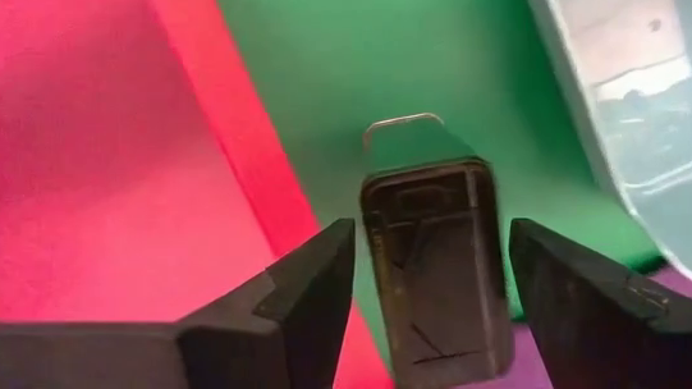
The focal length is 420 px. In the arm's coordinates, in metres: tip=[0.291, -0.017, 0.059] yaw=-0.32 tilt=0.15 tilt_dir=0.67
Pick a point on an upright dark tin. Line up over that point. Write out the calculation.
Upright dark tin: pixel (434, 254)
Spot straight below the gripper: (434, 234)
Offset right in the image ≈ -0.001 m
Offset up in the image ≈ -0.004 m
Image right, in the arm's axes = (cos(yaw), sin(yaw)) = (cos(-0.32), sin(-0.32)) = (0.949, -0.315)
Image up, in the arm's axes = (-sin(yaw), cos(yaw)) = (0.315, 0.949)
Move = offset right × image right + offset up × image up = -0.001 × (0.949, -0.315) + (-0.004) × (0.315, 0.949) = (-0.002, -0.003) m
New position = tip + move = (0.291, -0.017) + (-0.002, -0.003) = (0.289, -0.020) m
Length of the move = √((-0.002)² + (-0.003)²) = 0.004 m
Lined up before the move (within 0.02 m)? 0.004 < 0.02, so yes
